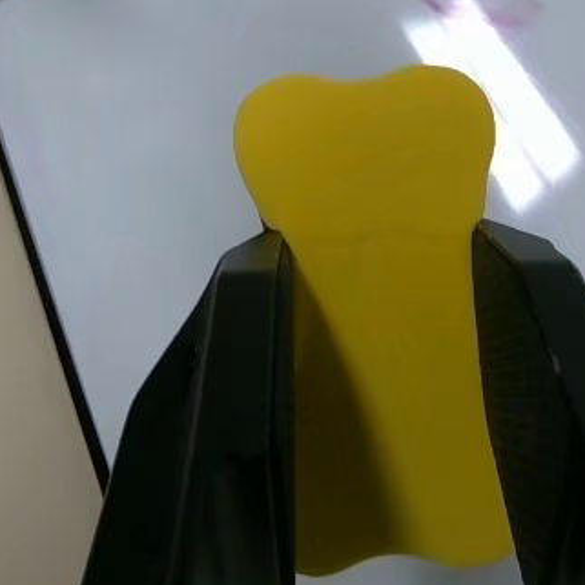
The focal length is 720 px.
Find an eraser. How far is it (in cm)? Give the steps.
Pixel: (374, 296)
Opposite edges: (360, 78), (388, 553)
Span in pixels = √((388 - 360)² + (553 - 78)²) = 476 px
True span ≈ 6.5 cm
Distance = focal length × true span / span in pixels = 720 × 6.5 / 476 = 9.8 cm
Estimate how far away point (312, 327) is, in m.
0.10
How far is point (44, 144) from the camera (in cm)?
23.8
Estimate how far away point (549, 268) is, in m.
0.08
